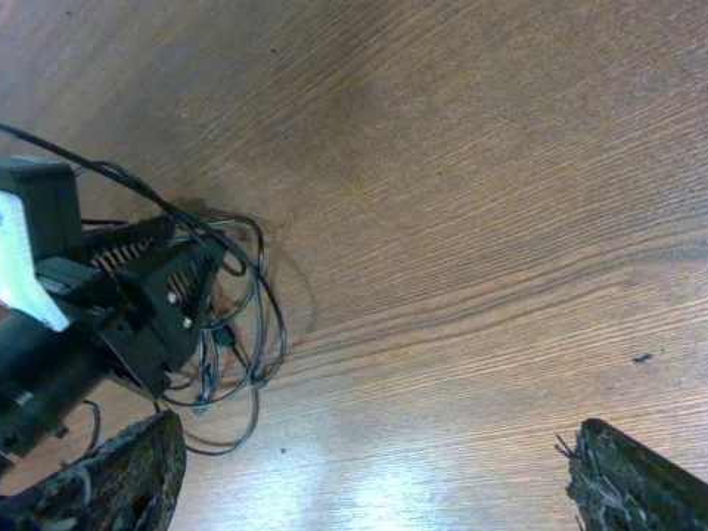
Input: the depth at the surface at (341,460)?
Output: The surface at (341,460) sits about 37.4 cm away.
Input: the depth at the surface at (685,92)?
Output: The surface at (685,92) sits about 21.4 cm away.
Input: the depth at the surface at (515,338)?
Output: The surface at (515,338) sits about 28.2 cm away.
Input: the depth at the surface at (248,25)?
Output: The surface at (248,25) sits about 32.4 cm away.
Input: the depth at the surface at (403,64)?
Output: The surface at (403,64) sits about 27.7 cm away.
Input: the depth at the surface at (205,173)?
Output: The surface at (205,173) sits about 37.2 cm away.
